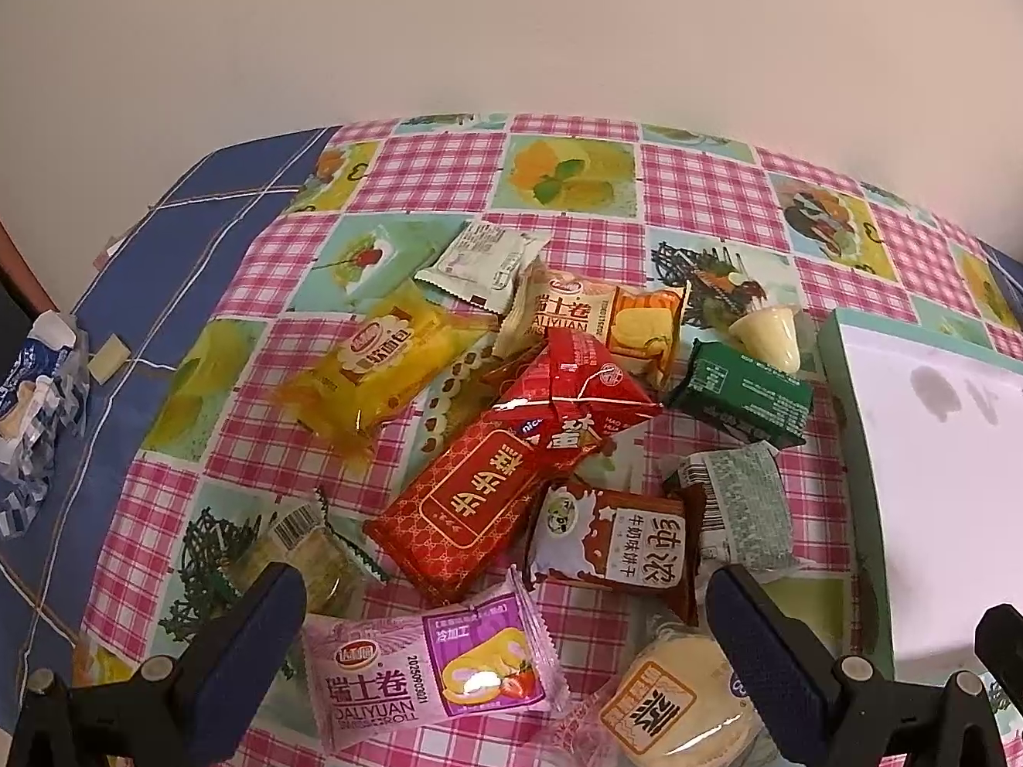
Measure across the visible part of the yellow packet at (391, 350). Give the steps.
True size ≈ 9.0 cm
Endpoints: (313, 432), (436, 304)
Size in the image = √((436 − 313)² + (432 − 304)²) = 178 px
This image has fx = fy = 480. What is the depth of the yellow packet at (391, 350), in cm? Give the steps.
Distance from the camera = focal length × true size ÷ size in the image = 480 × 9.0 ÷ 178 = 24.3 cm
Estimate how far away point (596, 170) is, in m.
0.350
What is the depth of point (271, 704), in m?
0.181
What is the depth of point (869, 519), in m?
0.184
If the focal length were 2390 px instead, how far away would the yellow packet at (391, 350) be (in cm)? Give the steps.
Distance from the camera = focal length × true size ÷ size in the image = 2390 × 9.0 ÷ 178 = 120.8 cm
